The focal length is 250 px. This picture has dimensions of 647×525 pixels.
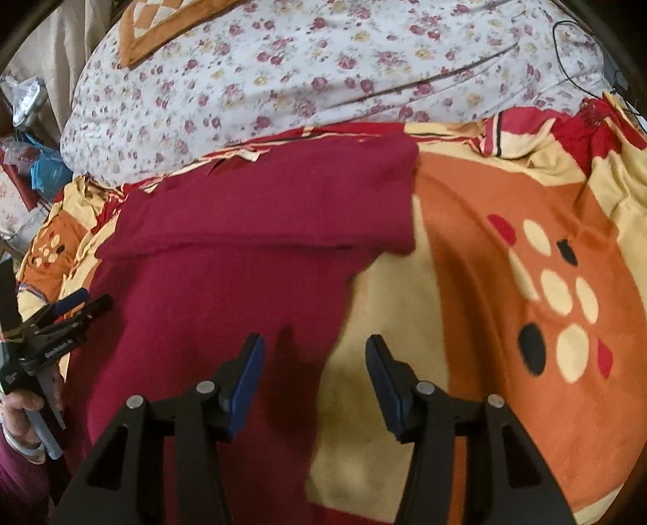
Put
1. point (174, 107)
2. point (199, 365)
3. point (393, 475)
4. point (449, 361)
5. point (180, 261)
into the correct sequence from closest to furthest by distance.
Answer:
point (393, 475) < point (449, 361) < point (199, 365) < point (180, 261) < point (174, 107)

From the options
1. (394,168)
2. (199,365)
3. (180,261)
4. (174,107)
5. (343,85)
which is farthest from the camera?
(174,107)

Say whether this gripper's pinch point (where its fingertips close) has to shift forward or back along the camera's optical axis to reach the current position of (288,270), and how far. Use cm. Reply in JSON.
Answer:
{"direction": "forward", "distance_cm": 3.7}

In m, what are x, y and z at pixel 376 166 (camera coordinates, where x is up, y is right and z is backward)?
(0.088, 0.051, -0.180)

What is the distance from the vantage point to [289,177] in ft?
0.679

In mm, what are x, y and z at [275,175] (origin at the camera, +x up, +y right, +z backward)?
(94, -34, -217)

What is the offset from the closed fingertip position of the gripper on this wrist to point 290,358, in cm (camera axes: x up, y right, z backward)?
(-1.1, -1.4, -0.9)

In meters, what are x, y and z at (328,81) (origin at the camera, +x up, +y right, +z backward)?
(0.277, 0.023, -0.274)

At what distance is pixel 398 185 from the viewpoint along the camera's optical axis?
17.1cm

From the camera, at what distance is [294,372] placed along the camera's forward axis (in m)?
0.134

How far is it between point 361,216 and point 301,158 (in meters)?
0.115

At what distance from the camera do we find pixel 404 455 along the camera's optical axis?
0.312ft

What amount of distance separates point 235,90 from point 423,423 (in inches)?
18.29

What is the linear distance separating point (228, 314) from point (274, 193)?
0.343 feet

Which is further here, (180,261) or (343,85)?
(343,85)

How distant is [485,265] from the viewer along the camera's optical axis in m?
0.132

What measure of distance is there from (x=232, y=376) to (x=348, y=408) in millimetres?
69

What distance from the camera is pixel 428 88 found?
0.252 metres

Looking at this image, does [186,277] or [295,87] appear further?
[295,87]

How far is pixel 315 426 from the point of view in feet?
0.381

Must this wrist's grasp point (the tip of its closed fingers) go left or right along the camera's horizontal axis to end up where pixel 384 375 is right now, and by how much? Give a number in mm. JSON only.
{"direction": "right", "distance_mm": 26}

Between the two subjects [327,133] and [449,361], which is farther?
[327,133]

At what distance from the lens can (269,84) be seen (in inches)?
11.79

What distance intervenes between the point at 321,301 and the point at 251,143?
0.326 meters

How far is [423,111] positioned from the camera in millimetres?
280

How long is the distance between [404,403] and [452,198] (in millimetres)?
172

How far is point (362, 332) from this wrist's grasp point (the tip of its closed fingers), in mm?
30
